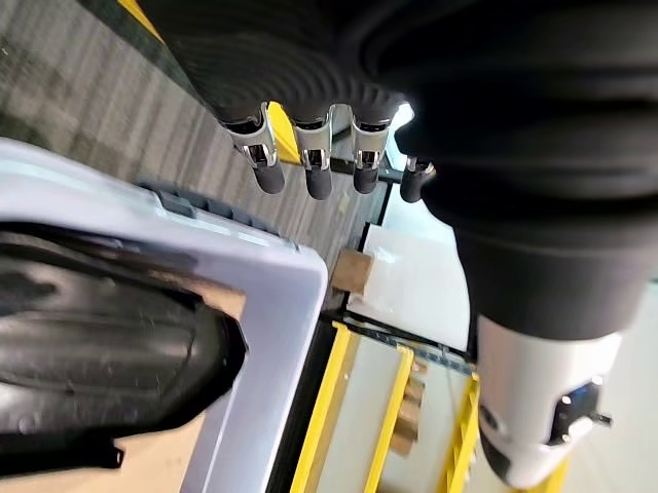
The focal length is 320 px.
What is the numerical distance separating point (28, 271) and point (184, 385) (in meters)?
0.18

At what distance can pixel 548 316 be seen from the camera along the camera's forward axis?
0.201 ft

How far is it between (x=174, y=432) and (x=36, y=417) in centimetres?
14.0

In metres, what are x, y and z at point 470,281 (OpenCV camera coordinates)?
(0.030, 0.004, 0.073)

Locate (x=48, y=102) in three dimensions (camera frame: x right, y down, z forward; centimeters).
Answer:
(-47.7, -27.1, 53.0)

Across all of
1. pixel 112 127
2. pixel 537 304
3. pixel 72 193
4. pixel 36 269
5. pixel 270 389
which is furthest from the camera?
pixel 112 127

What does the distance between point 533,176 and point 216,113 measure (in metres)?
0.10

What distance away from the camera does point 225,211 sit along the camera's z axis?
10.47 inches

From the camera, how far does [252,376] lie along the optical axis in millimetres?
431

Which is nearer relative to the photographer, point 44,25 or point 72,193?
point 72,193

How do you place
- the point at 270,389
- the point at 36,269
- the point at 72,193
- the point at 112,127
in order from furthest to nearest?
the point at 112,127, the point at 270,389, the point at 36,269, the point at 72,193

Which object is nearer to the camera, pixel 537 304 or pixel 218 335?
pixel 537 304

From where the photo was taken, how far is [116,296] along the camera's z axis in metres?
0.25

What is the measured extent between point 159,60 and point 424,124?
0.82 m

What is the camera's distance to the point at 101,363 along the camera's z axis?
9.79 inches

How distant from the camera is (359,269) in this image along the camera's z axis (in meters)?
1.61

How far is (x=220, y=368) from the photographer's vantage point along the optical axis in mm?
369

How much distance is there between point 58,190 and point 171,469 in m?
0.33

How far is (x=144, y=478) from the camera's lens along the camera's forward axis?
1.010ft

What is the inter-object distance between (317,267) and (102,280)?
227 mm

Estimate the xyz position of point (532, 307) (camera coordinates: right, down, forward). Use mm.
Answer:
(37, 8, 62)

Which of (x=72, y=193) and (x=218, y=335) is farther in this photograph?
(x=218, y=335)

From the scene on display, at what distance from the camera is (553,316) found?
0.199 feet
